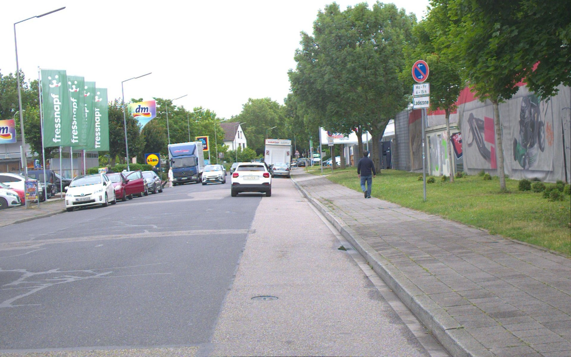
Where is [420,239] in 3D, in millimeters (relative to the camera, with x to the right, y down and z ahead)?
(2279, 1076, 16997)

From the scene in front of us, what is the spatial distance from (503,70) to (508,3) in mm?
1137

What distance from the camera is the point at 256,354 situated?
7.98 meters

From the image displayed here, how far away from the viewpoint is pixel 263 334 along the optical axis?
350 inches

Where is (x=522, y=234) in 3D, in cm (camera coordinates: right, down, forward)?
(371, 92, 1585)

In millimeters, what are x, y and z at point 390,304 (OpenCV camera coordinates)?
(1145, 1387, 10964)

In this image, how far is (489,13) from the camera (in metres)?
16.9

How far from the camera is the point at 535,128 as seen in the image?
3536 cm

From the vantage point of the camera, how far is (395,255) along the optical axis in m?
14.9

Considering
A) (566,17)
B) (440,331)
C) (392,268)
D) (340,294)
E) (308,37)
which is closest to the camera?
(440,331)

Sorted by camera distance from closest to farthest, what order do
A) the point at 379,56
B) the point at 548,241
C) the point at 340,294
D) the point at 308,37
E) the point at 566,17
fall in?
1. the point at 340,294
2. the point at 548,241
3. the point at 566,17
4. the point at 379,56
5. the point at 308,37

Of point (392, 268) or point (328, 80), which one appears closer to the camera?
point (392, 268)

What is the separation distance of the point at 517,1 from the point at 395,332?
891cm

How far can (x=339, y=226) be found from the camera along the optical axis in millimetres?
23862

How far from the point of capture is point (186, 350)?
8.19 meters

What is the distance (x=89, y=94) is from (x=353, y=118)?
588 inches

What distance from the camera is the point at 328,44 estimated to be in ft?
195

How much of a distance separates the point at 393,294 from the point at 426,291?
97cm

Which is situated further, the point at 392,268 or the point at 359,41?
the point at 359,41

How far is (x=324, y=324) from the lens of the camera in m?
9.51

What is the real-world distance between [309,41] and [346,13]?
2799 mm

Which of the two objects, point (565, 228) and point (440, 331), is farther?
point (565, 228)

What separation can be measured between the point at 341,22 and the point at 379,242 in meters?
43.8
